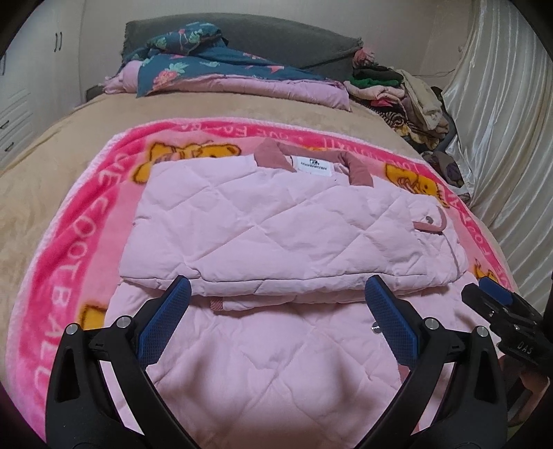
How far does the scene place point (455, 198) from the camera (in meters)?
0.51

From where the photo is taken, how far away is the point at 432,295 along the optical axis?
222 millimetres

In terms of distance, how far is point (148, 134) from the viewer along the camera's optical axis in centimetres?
42.4

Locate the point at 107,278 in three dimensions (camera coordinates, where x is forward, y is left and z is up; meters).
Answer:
(0.186, 0.200, -0.070)

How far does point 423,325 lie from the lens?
6.1cm

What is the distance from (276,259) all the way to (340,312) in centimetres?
9.3

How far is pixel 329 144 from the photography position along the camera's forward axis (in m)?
0.56

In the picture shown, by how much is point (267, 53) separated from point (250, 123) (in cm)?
137.6

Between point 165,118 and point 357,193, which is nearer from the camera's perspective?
point 357,193

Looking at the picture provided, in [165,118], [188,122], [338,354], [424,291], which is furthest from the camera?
[165,118]

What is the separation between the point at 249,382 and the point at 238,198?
180 millimetres

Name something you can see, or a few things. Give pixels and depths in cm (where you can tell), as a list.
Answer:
- pink blanket (69, 262)
- quilted pink jacket (276, 227): 20.0 cm

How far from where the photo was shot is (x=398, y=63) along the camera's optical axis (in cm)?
154.2

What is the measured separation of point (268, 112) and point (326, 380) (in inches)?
33.27

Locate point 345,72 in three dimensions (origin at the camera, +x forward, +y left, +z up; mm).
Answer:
(1532, -641, 1363)

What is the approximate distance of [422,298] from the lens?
0.720 ft

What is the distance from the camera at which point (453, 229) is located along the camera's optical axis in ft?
1.01

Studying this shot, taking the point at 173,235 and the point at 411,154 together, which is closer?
the point at 173,235
